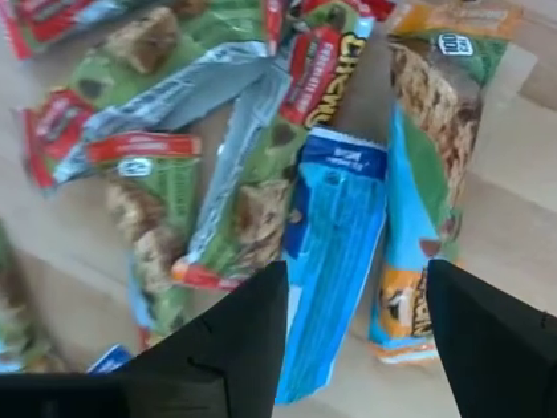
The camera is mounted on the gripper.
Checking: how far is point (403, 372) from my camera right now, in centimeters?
Approximately 19.0 cm.
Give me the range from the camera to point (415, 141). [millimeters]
128 mm.
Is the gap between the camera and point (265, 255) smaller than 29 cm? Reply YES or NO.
YES
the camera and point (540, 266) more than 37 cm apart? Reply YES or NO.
NO
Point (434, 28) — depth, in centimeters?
Maybe 12.1 cm.
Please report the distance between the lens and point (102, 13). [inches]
Estimated at 6.2 in.
